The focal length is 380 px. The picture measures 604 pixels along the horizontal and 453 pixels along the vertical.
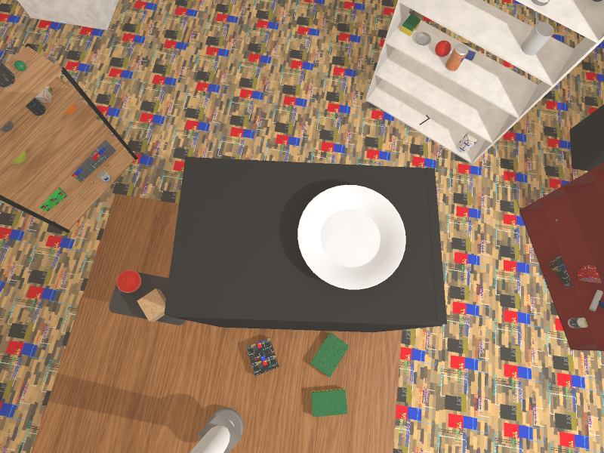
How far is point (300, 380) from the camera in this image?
44.56 inches

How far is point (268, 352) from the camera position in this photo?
44.31 inches

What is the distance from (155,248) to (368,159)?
1.476 m

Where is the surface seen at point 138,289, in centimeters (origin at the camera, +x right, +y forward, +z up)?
(-46.4, 106.5, -17.9)

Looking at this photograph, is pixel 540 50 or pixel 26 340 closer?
pixel 540 50

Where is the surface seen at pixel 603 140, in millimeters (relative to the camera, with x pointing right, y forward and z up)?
(1699, 2116, 487)

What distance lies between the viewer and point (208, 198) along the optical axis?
711 millimetres

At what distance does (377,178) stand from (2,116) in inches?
59.28

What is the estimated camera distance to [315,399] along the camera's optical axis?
1.092 meters

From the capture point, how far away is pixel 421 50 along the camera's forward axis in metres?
1.940

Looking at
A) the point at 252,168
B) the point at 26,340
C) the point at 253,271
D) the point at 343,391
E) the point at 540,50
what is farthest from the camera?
the point at 26,340

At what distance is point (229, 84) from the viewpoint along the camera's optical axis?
2.423 m

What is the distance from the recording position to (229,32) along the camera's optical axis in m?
2.543

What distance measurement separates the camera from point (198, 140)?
2.298m

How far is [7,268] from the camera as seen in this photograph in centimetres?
202.8

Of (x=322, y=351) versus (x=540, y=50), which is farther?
(x=540, y=50)

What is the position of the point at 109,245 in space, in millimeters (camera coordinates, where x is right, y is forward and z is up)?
(-628, 1228, -63)

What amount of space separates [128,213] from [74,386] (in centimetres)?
54.6

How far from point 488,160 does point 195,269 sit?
220.1cm

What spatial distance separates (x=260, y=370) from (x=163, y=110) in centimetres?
184.6

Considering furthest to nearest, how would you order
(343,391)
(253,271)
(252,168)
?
1. (343,391)
2. (252,168)
3. (253,271)

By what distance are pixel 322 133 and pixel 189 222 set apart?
5.838ft

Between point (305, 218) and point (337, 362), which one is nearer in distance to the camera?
point (305, 218)
